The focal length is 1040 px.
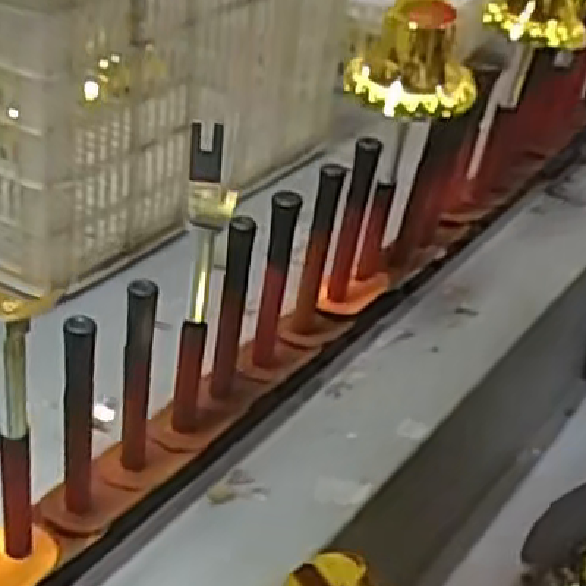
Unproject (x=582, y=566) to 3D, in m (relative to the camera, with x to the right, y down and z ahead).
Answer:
(0.236, 0.224, 0.867)

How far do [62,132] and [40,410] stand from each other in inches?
8.17

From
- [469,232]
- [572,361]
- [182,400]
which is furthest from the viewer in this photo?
[572,361]

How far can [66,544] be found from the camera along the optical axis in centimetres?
60.6

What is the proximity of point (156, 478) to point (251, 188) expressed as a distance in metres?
0.489

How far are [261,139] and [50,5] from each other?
362 millimetres

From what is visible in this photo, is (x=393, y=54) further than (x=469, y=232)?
No

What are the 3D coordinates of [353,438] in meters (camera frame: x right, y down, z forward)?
(0.044, 0.106, 0.763)

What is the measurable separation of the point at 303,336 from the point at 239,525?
7.34 inches

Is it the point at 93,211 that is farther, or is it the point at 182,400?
the point at 93,211

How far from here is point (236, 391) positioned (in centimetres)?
74.3

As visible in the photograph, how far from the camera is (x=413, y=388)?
83.8 centimetres

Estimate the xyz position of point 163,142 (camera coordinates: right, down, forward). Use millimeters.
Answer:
(-111, -128, 900)

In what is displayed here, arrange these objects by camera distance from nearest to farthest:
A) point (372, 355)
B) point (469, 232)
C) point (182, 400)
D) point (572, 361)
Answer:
point (182, 400) → point (372, 355) → point (469, 232) → point (572, 361)

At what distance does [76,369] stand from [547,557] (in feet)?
1.583

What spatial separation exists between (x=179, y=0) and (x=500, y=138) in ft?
1.402

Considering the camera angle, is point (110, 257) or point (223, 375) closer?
point (223, 375)

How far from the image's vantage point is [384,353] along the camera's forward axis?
0.852 metres

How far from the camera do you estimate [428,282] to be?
92.2 centimetres

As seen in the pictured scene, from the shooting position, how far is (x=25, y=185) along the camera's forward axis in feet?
2.651

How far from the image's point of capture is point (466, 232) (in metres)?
1.005

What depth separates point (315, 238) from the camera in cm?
77.4

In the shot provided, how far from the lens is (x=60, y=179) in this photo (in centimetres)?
80.8
